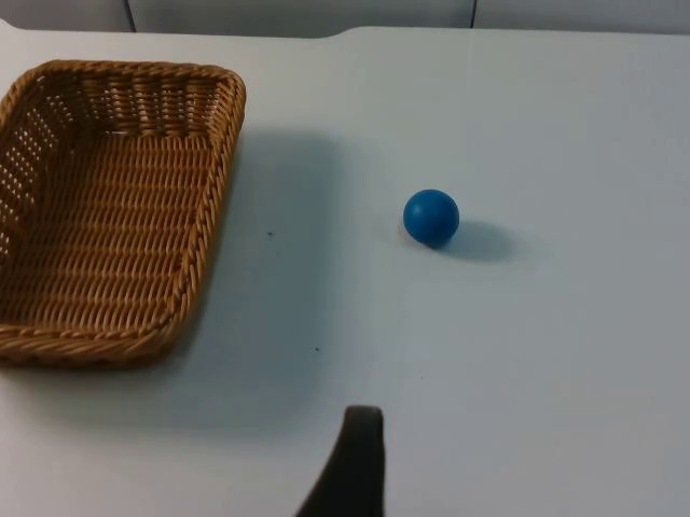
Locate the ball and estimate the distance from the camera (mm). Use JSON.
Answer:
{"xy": [431, 215], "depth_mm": 500}

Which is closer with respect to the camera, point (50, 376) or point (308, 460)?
point (308, 460)

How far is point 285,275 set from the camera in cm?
51.1

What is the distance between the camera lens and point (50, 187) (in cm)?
56.1

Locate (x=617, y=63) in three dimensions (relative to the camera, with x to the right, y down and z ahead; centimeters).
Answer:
(28.7, -22.6, 69.7)

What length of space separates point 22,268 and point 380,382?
285mm

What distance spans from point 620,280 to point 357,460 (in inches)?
17.98

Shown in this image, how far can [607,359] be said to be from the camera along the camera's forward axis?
1.495 ft

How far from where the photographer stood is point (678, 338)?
0.466 m

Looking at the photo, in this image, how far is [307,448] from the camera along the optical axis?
0.416 meters

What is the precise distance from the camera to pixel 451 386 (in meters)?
0.444

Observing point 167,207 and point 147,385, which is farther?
point 167,207

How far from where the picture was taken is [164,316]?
435 millimetres

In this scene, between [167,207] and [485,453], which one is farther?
[167,207]

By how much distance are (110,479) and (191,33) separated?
58.4 cm

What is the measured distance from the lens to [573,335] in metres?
0.469

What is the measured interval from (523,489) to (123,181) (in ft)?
1.320

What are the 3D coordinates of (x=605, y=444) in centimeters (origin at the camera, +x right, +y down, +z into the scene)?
(16.3, 10.5, 41.5)

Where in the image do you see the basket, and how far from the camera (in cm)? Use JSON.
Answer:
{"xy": [212, 228], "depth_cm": 48.4}
